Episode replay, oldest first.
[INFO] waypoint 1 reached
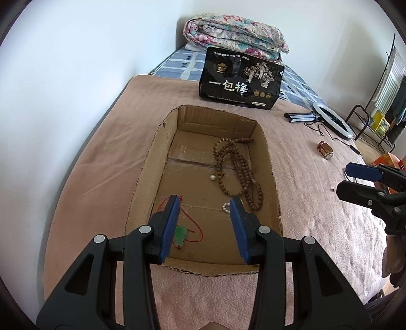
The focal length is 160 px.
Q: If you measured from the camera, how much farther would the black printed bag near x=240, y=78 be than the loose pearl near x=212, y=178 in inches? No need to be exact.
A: 5
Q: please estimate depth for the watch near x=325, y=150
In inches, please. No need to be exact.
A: 14
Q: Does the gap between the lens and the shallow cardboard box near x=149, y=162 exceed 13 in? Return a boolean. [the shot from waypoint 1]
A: false
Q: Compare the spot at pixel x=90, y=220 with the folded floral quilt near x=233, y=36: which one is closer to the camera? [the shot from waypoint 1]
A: spot at pixel x=90, y=220
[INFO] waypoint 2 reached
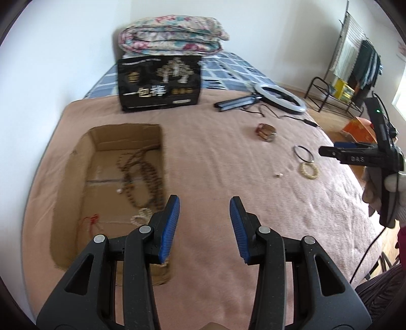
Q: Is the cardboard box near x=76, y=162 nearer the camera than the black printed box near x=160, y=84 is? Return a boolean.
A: true
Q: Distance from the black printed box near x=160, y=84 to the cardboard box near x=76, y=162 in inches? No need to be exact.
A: 11
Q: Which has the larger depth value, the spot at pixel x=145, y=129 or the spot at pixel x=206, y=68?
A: spot at pixel x=206, y=68
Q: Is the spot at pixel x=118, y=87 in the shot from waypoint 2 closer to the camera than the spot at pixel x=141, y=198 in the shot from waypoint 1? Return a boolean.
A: false
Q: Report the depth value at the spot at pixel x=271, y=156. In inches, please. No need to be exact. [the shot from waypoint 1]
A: 13
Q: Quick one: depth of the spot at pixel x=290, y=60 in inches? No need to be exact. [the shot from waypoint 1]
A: 47
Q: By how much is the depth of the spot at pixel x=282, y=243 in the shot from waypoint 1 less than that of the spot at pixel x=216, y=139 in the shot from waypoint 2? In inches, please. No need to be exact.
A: 12
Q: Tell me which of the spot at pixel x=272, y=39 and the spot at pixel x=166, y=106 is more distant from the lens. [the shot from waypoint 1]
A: spot at pixel x=272, y=39
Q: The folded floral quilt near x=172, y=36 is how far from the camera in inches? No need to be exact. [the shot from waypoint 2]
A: 30
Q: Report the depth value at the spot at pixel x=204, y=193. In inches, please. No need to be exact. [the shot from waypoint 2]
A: 11
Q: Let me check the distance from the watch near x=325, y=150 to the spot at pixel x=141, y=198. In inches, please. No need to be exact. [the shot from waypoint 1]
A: 19
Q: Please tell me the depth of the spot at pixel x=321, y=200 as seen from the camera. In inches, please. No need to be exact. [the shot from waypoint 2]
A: 11
